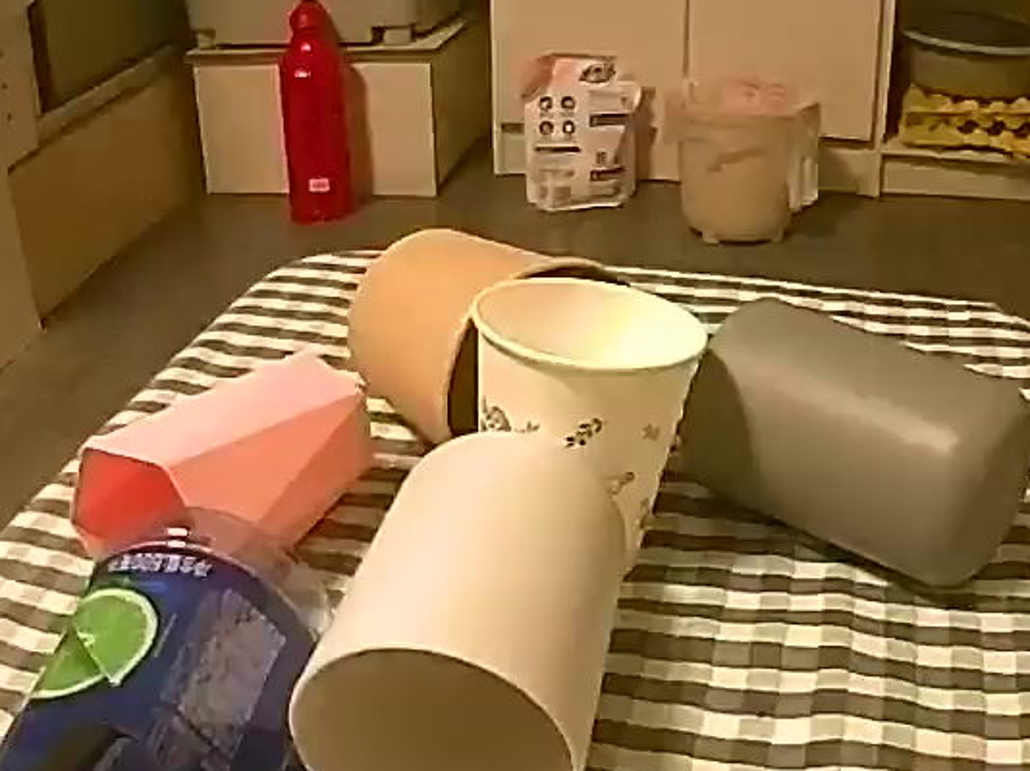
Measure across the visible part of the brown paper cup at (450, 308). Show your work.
True size: about 7.0 cm
Opposite edges: (380, 396), (503, 243)
Apparent size = sqrt((503 - 380)^2 + (396 - 243)^2) = 196 px
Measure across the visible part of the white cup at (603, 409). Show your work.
True size: about 6.2 cm
Opposite edges: (478, 367), (676, 434)
Apparent size = sqrt((676 - 478)^2 + (434 - 367)^2) = 209 px
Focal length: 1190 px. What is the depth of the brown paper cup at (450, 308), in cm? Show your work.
Depth = focal length * true size / apparent size = 1190 * 7.0 / 196 = 42.5 cm
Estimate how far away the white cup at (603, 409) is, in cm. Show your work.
Depth = focal length * true size / apparent size = 1190 * 6.2 / 209 = 35.3 cm
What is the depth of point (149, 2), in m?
1.925
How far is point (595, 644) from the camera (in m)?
0.293
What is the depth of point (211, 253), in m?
1.898
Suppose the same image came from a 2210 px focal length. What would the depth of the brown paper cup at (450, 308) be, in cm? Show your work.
Depth = focal length * true size / apparent size = 2210 * 7.0 / 196 = 78.9 cm
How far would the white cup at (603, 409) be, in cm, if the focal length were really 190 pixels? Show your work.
Depth = focal length * true size / apparent size = 190 * 6.2 / 209 = 5.6 cm
